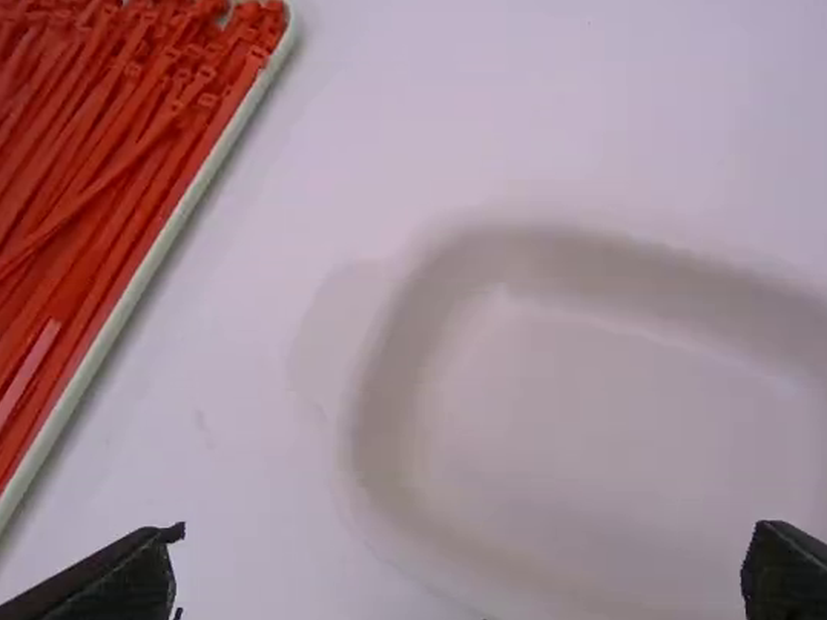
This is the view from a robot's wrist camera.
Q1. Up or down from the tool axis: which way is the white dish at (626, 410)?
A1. Shift down.

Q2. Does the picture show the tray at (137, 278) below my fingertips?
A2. No.

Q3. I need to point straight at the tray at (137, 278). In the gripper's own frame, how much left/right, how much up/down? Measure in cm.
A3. Move the gripper 14.9 cm left and 2.2 cm down.

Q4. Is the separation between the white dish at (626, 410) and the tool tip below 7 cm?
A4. No.

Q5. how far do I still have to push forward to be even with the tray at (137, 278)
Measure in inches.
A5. 7.4 in along the approach axis.

